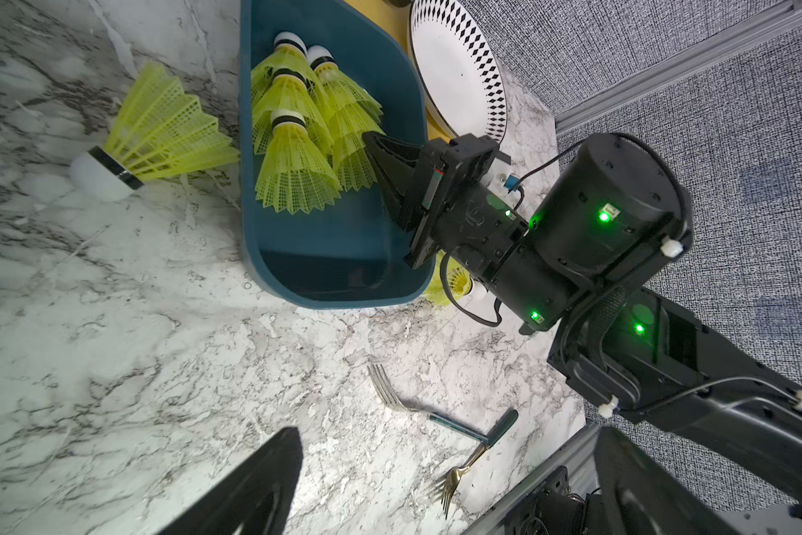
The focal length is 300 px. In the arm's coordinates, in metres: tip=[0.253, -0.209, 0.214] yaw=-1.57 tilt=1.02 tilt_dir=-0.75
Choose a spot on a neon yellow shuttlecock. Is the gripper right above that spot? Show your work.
Neon yellow shuttlecock: pixel (287, 95)
Where the gripper would land: (243, 380)
Offset right in the image ≈ -0.005 m, after correcting for the viewing angle (in raw pixels, the point is right of the landing spot)
Offset up in the image ≈ 0.201 m
Image right, in the arm's axes = (cos(yaw), sin(yaw)) = (cos(-1.57), sin(-1.57)) = (0.001, -1.000)
Image up, in the arm's axes = (-sin(yaw), cos(yaw)) = (1.000, 0.001)
Move = offset right × image right + offset up × image up = -0.005 × (0.001, -1.000) + 0.201 × (1.000, 0.001) = (0.201, 0.005) m
Goal = tip + move = (0.253, -0.209) + (0.201, 0.005) = (0.454, -0.204) m
Distance to move = √(0.201² + 0.005²) = 0.201 m
Lined up (within 0.02 m)? 0.201 ≥ 0.02, so no
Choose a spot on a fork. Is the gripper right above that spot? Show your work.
Fork: pixel (384, 389)
Where the gripper would land: (243, 380)
Offset right in the image ≈ 0.122 m
Offset up in the image ≈ -0.018 m
Image right, in the arm's axes = (cos(yaw), sin(yaw)) = (cos(-1.57), sin(-1.57)) = (0.001, -1.000)
Image up, in the arm's axes = (-sin(yaw), cos(yaw)) = (1.000, 0.001)
Move = offset right × image right + offset up × image up = 0.122 × (0.001, -1.000) + (-0.018) × (1.000, 0.001) = (-0.018, -0.122) m
Goal = tip + move = (0.253, -0.209) + (-0.018, -0.122) = (0.235, -0.331) m
Distance to move = √((-0.018)² + (-0.122)²) = 0.123 m
Lined up (within 0.02 m)? 0.123 ≥ 0.02, so no
